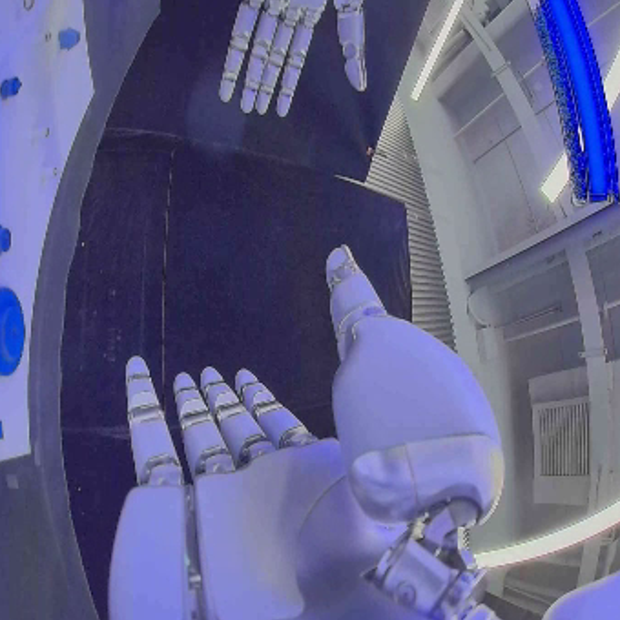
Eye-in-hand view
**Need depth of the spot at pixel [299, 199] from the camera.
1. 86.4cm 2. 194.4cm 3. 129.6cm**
1

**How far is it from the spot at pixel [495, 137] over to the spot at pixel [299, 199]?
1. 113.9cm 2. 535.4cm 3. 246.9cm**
3

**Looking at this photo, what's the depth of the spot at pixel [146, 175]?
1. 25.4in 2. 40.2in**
1

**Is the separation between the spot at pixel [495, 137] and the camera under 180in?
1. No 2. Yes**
2

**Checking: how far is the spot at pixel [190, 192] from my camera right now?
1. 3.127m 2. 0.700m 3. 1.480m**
2

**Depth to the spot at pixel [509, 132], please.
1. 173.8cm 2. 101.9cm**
1

